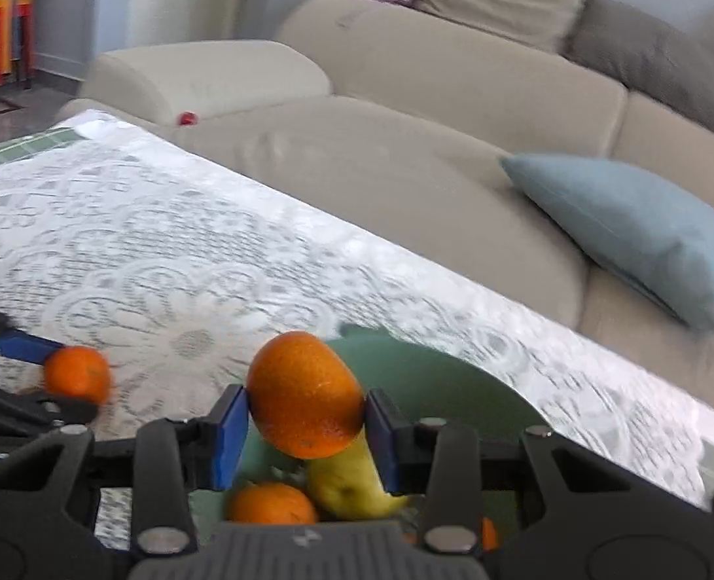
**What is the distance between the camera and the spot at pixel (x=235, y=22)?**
The camera sees the spot at pixel (x=235, y=22) at a depth of 2.718 m.

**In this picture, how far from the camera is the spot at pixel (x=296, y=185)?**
Looking through the camera, the spot at pixel (x=296, y=185) is about 0.657 m away.

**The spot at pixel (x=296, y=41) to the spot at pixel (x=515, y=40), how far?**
Going straight from the spot at pixel (x=296, y=41) to the spot at pixel (x=515, y=40) covers 0.622 m.

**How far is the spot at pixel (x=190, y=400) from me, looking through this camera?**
The camera's distance to the spot at pixel (x=190, y=400) comes out to 0.317 m.

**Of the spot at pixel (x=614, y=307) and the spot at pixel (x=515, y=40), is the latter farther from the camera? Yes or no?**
Yes

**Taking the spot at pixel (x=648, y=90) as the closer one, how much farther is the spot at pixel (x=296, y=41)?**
Relative to the camera, the spot at pixel (x=296, y=41) is deeper than the spot at pixel (x=648, y=90) by 0.289 m.

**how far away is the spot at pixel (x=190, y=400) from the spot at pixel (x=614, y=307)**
In the real scene, the spot at pixel (x=614, y=307) and the spot at pixel (x=190, y=400) are separated by 0.547 m, point to point.

